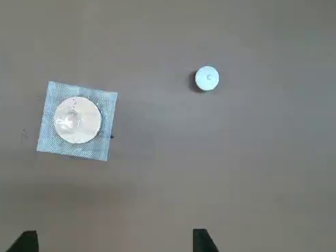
To center the white disc near x=77, y=120 on the gripper's axis, what sideways and vertical motion is required, in centimeters? -> The move is 9.0 cm to the left and 5.2 cm up.
In gripper-forward terms, how far away is the white disc near x=77, y=120 from the tips, in centimeters? -> Something like 31.4 cm.
